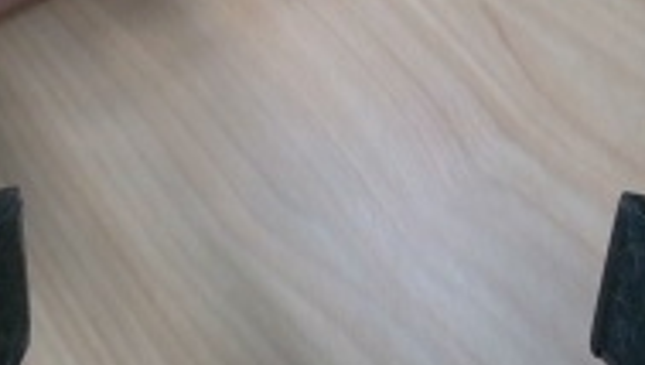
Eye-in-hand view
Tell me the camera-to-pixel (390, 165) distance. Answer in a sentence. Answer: The z-distance from the camera to pixel (390, 165) is 0.224 meters.
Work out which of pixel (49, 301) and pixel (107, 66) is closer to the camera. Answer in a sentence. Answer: Comparing pixel (49, 301) and pixel (107, 66), the smaller distance from the camera belongs to pixel (49, 301).
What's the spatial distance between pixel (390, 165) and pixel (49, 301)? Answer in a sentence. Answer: The distance separating pixel (390, 165) and pixel (49, 301) is roughly 0.106 meters.
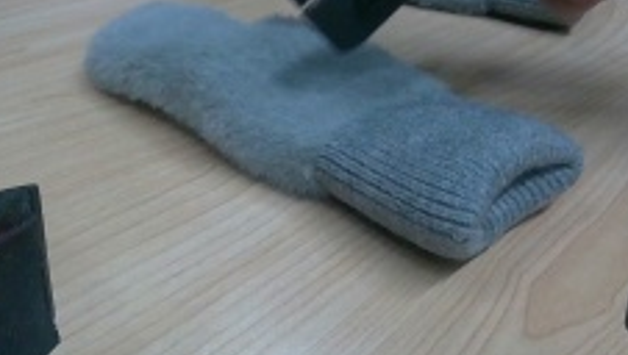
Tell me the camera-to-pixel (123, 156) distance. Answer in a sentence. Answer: The z-distance from the camera to pixel (123, 156) is 0.241 meters.
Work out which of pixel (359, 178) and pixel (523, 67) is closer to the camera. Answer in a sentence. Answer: Comparing pixel (359, 178) and pixel (523, 67), the smaller distance from the camera belongs to pixel (359, 178).
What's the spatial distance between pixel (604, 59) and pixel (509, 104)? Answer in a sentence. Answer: The distance separating pixel (604, 59) and pixel (509, 104) is roughly 0.103 meters.
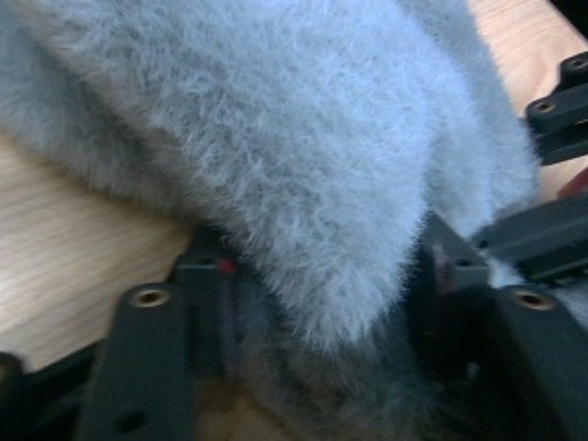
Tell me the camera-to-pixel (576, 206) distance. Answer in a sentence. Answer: The z-distance from the camera to pixel (576, 206) is 0.084 meters.
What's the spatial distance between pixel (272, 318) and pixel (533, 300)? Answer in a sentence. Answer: The distance separating pixel (272, 318) and pixel (533, 300) is roughly 0.049 meters.
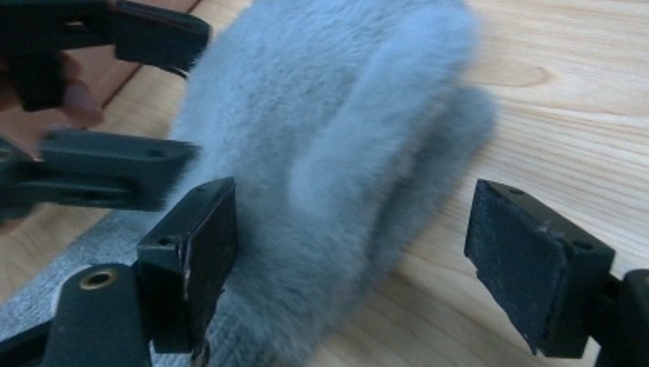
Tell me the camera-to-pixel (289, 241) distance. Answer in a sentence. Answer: The z-distance from the camera to pixel (289, 241) is 0.115 meters.
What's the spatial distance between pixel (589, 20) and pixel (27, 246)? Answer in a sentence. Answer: The distance separating pixel (589, 20) and pixel (27, 246) is roughly 0.321 meters.
